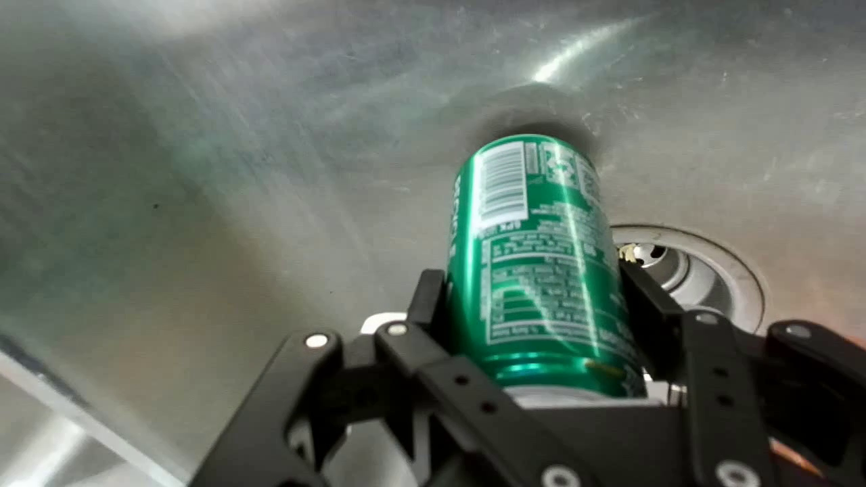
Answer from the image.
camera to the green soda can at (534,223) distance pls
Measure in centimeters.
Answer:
That's 14.6 cm.
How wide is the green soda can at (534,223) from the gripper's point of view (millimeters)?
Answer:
I'd put it at 53 mm.
